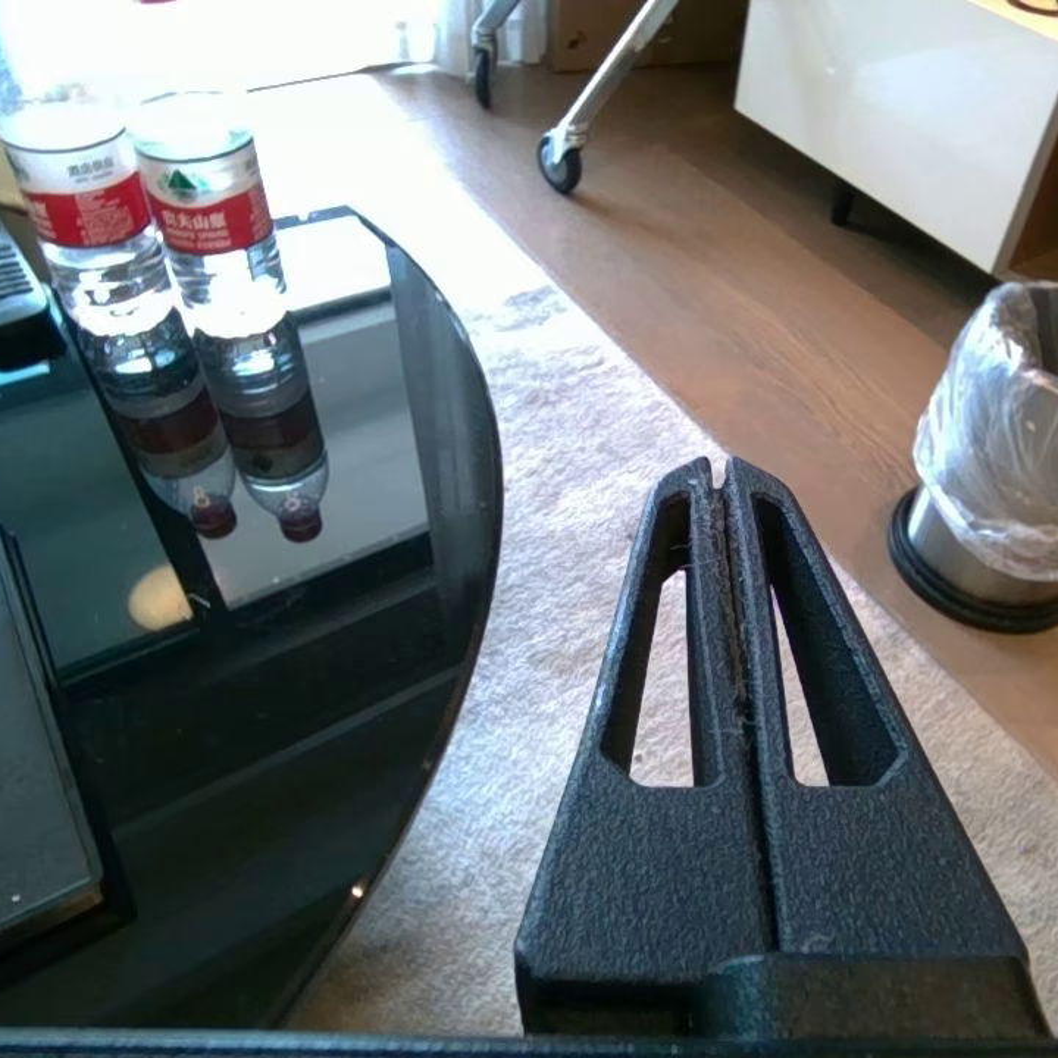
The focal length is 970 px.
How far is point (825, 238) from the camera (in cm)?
161.3
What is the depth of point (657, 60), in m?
2.10
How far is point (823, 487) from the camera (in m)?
1.20
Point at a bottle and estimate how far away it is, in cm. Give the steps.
Pixel: (194, 137)
Edge pixels: (143, 180), (255, 156)
Apparent span = √((255 − 143)² + (180 − 156)²) = 115 px
Real span ≈ 5.9 cm
Distance = focal length × real span ÷ apparent span = 970 × 5.9 ÷ 115 = 49.8 cm
